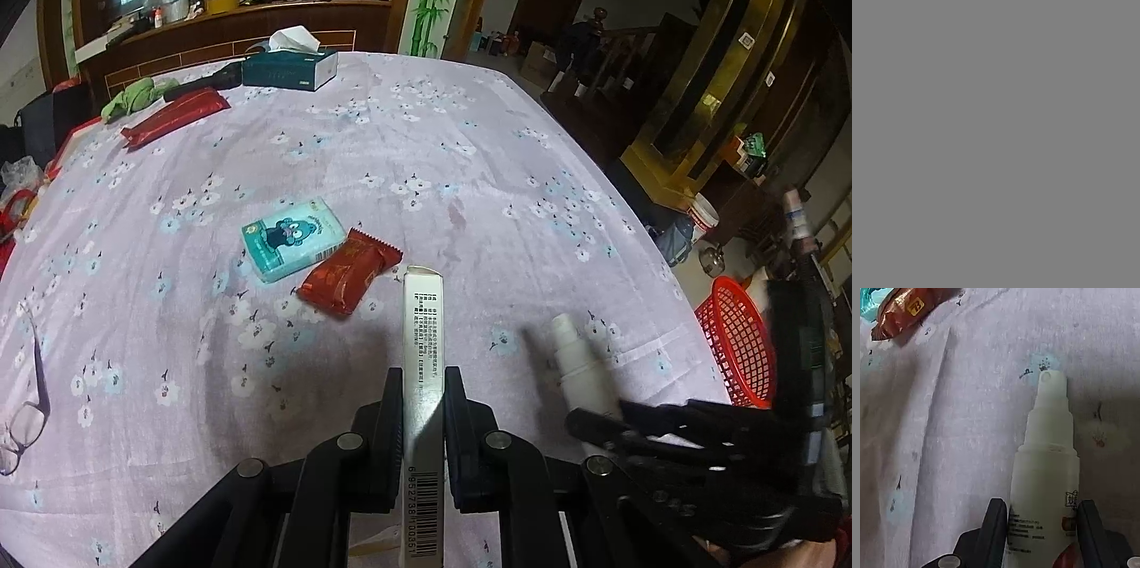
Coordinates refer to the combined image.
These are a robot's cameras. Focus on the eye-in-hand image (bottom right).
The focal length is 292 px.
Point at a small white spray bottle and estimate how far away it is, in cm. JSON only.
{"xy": [1045, 470], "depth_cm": 11.5}
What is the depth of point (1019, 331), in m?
0.175
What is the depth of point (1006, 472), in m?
0.149
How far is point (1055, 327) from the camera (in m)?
0.169
